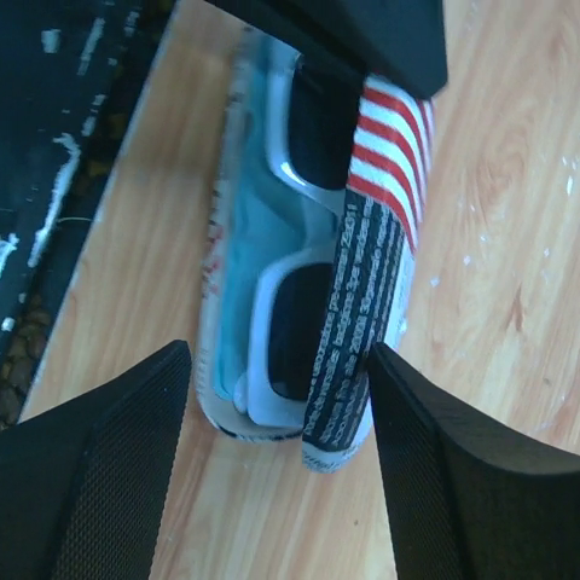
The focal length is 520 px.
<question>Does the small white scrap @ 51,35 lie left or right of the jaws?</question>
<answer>left</answer>
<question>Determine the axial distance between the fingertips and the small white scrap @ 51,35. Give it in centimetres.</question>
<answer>8.9 centimetres</answer>
